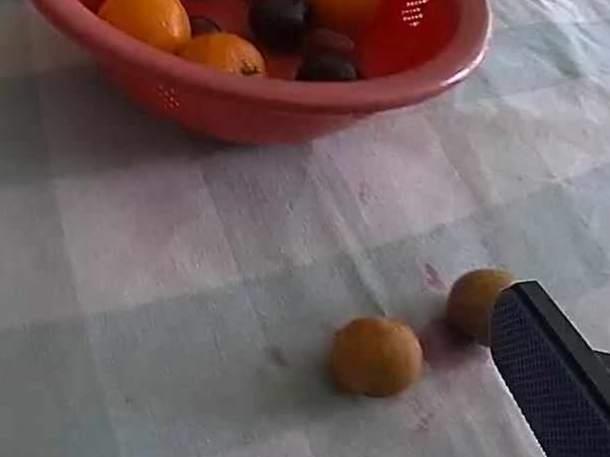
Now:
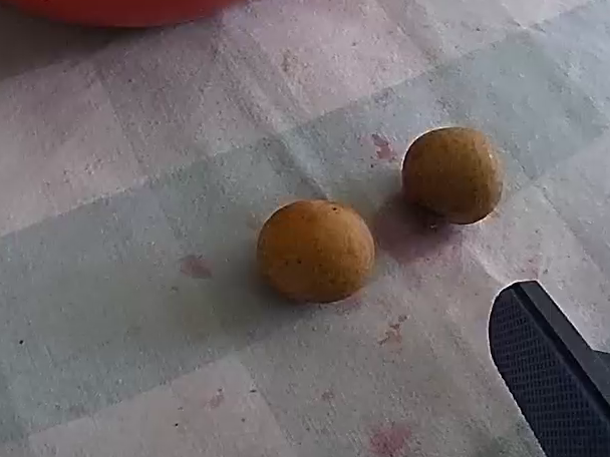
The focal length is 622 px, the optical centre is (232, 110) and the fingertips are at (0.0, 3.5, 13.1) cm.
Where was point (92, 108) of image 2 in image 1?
[199, 210]
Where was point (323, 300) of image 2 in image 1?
[374, 394]
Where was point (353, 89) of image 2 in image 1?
[414, 222]
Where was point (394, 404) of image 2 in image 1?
out of view
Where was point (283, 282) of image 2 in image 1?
[349, 378]
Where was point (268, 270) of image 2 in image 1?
[338, 367]
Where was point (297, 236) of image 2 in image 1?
[366, 345]
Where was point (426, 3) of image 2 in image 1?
[481, 151]
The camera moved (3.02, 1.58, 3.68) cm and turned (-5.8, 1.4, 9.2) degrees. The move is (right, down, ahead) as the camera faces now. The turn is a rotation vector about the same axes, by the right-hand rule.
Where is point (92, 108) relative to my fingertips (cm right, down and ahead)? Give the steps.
Match in image 1: (199, 210)
Lens distortion: small
Without the rotation = (199, 210) rotated by (5.8, -1.4, -9.2) degrees = (195, 152)
Parallax in x = 195 − 92 = 103 px
Pixels from centre = 195 − 232 = -37 px
Depth = (focal length × move right − pixels from centre × move ahead) ÷ parallax = (622 × 3.02 − (-37) × 3.68) ÷ 103 = (1878.44 − (-136.16)) ÷ 103 = 2014.6 ÷ 103 = 19.6 cm
Right of the camera = (x − centre x) × depth ÷ focal length = (92 − 232) × 19.6 ÷ 622 = -4.4 cm
Down from the camera = (y − centre y) × depth ÷ focal length = (108 − 110) × 19.6 ÷ 622 = -0.1 cm
From the fingertips = (right, down, depth) − fingertips = (-4.4, -0.1, 19.6) − (0.0, 3.5, 13.1) = (-4.4, -3.6, 6.5) cm
Between the fingers? no
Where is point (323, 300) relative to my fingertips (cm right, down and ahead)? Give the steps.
Match in image 1: (374, 394)
Lens distortion: too large to triangulate
Depth by eye ≈ 14.6 cm
Right of the camera ≈ 2.2 cm
Down from the camera ≈ 4.7 cm
From the fingertips = (right, down, depth) − fingertips = (2.2, 4.7, 14.6) − (0.0, 3.5, 13.1) = (2.2, 1.2, 1.5) cm
Between the fingers? maybe
